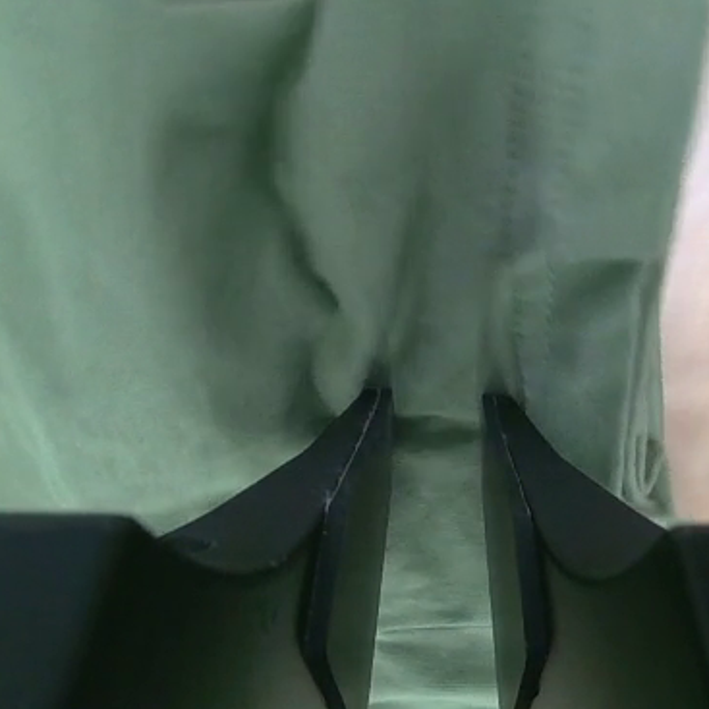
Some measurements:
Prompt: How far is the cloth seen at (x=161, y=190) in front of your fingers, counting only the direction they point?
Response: 0.7 in or so.

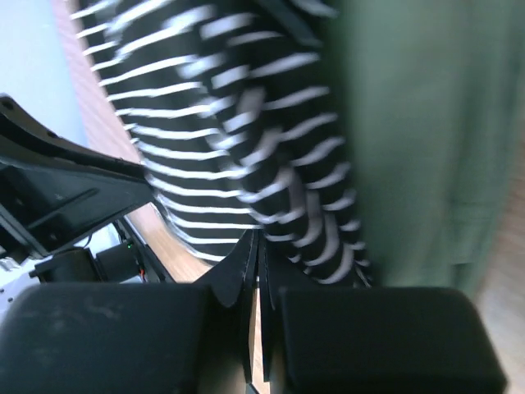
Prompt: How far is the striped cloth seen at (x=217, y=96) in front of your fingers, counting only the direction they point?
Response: 0.4 in or so.

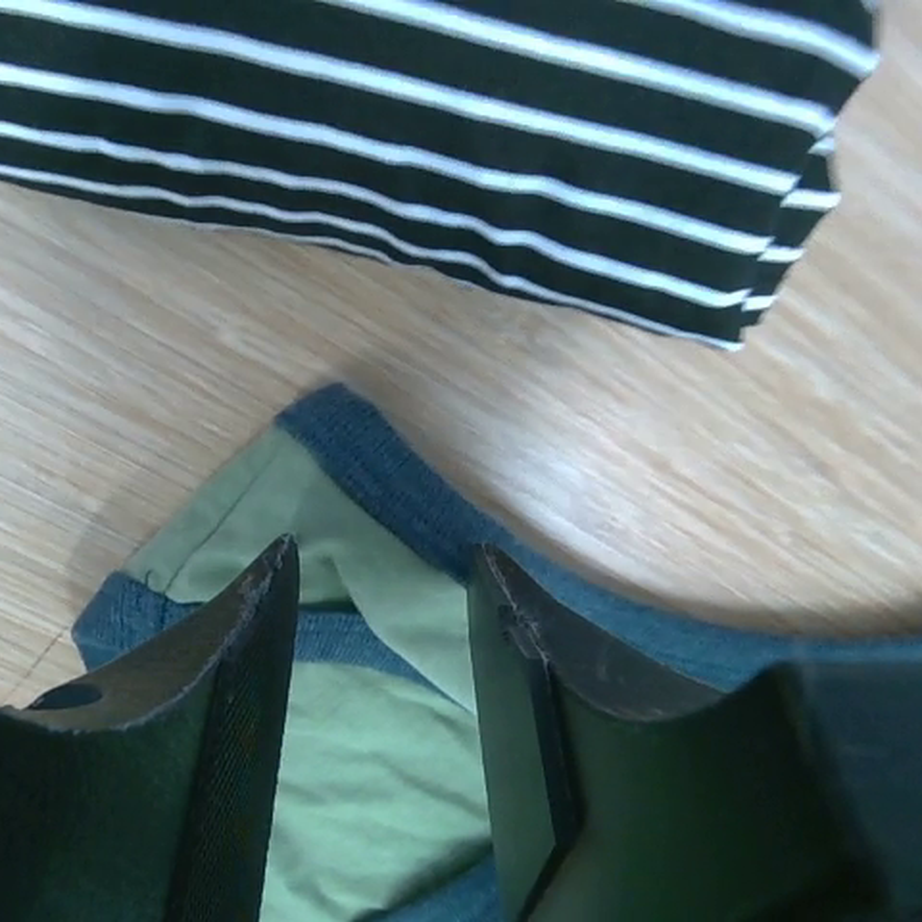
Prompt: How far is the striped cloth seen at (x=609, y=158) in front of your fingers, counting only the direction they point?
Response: 1.0 in or so.

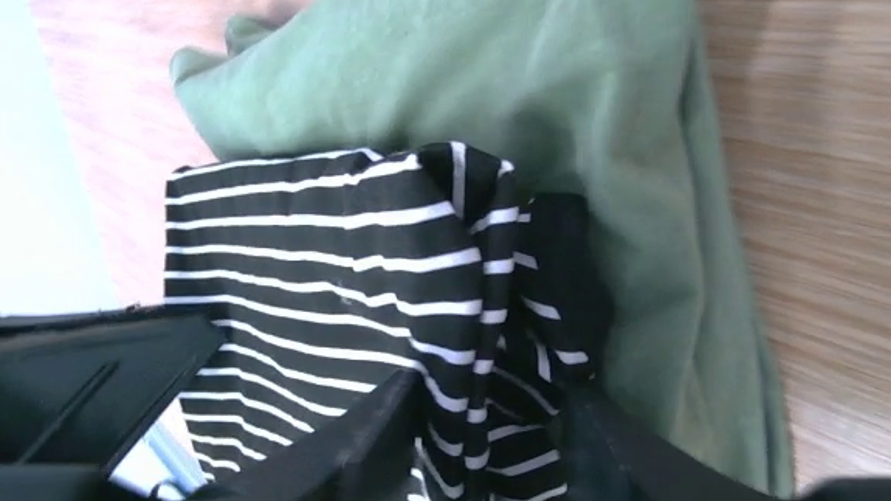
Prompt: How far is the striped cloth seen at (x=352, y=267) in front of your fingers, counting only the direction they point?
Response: 1.2 in or so.

